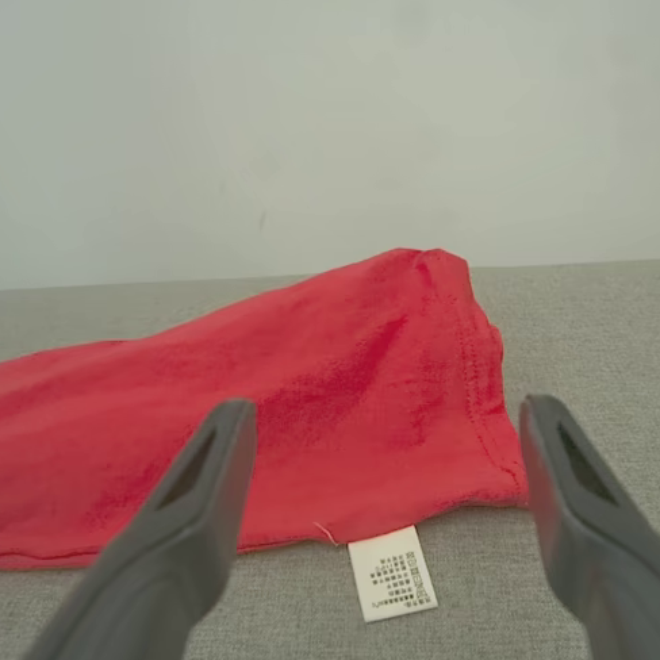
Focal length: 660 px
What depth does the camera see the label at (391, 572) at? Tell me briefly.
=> Relative to the camera, the label at (391, 572) sits at a depth of 24.0 centimeters.
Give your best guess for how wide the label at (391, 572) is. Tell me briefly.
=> A grasp on the label at (391, 572) requires a jaw opening of about 2.6 centimeters.
